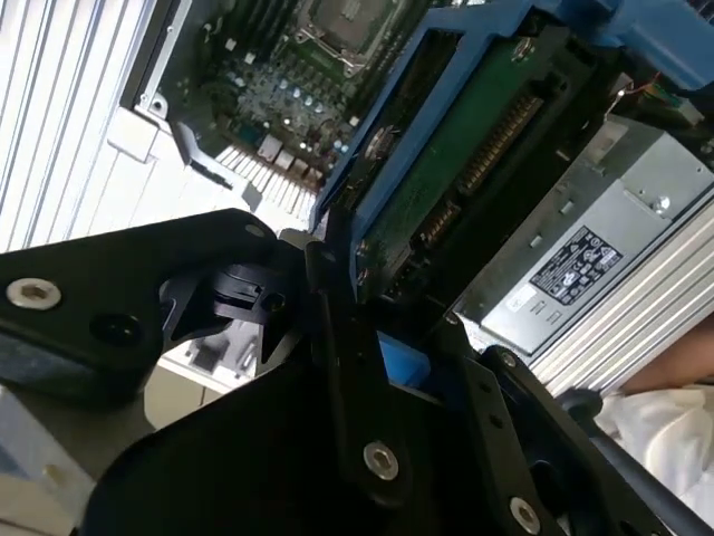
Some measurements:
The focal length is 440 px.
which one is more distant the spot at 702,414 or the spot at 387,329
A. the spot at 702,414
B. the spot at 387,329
A
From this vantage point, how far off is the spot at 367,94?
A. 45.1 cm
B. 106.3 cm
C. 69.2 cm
A
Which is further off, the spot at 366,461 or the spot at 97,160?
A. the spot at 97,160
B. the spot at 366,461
A
